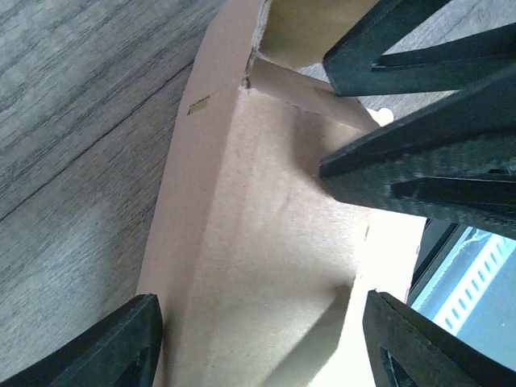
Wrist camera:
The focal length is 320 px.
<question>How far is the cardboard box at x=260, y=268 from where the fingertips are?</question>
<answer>18 mm</answer>
